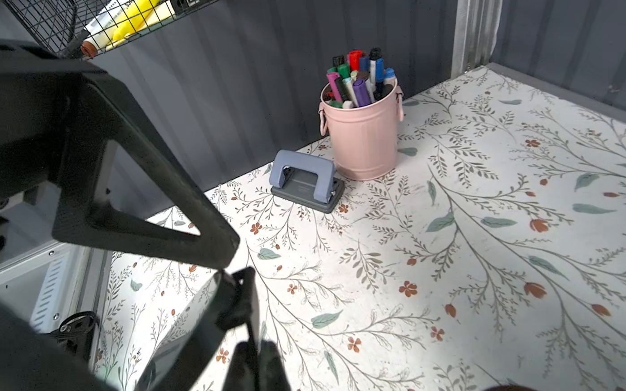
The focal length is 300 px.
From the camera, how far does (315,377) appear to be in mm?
297

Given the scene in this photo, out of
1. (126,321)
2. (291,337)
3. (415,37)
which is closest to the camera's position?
(291,337)

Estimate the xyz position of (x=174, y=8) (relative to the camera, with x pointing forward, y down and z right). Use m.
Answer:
(0.273, -0.172, -0.137)

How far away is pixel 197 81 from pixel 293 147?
0.725 ft

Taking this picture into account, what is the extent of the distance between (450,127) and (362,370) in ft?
1.157

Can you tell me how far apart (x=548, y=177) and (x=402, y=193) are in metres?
0.155

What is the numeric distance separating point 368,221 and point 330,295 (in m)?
0.106

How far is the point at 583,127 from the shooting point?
445 millimetres

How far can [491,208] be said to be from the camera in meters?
0.389

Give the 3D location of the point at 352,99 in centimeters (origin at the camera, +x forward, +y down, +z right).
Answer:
(39.6, -11.4, 4.6)

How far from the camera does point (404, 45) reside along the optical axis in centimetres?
58.0

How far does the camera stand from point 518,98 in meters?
0.507

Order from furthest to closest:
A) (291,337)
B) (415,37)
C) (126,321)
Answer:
(415,37), (126,321), (291,337)

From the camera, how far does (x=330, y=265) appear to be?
1.223 ft

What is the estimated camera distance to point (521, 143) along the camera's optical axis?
44.7 cm

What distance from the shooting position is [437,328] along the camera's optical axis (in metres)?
0.312

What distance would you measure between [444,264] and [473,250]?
0.035m

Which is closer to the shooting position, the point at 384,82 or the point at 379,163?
the point at 384,82

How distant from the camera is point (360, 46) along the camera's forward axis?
1.795 ft

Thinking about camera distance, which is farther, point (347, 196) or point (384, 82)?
point (347, 196)

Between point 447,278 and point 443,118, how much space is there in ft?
0.865

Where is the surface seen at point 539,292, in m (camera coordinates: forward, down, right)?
(0.321, 0.082, 0.202)

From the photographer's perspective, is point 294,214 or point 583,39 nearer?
point 294,214
